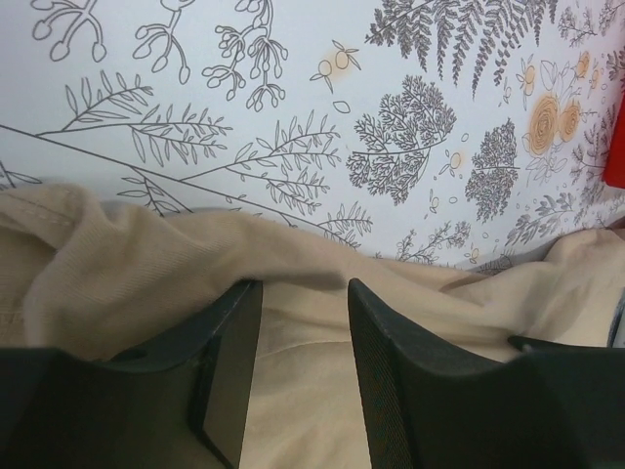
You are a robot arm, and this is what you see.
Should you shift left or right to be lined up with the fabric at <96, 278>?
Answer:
Left.
